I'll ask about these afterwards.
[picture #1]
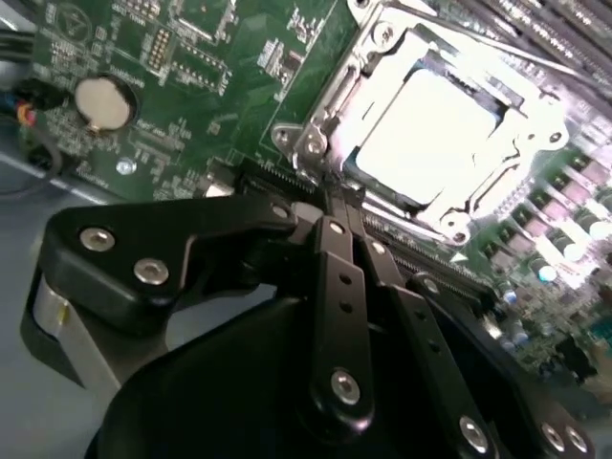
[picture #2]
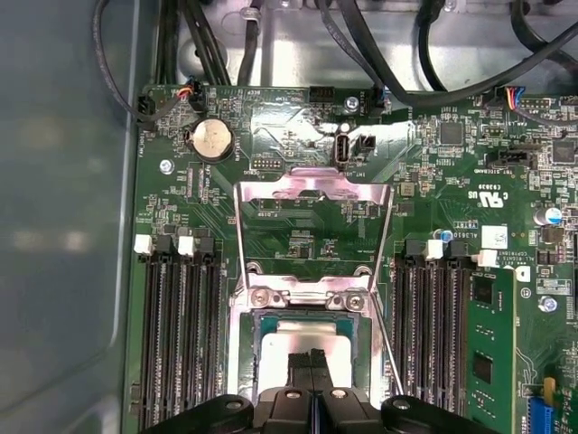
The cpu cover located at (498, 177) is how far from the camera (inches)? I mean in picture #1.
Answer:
6.1 inches
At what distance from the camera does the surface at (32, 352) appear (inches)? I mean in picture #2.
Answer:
4.7 inches
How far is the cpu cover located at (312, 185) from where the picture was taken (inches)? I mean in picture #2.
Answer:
6.9 inches
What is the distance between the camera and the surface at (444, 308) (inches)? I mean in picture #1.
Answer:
4.3 inches
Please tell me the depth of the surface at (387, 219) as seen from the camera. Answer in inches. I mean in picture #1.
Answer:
6.8 inches
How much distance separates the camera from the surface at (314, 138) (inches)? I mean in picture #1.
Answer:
5.8 inches
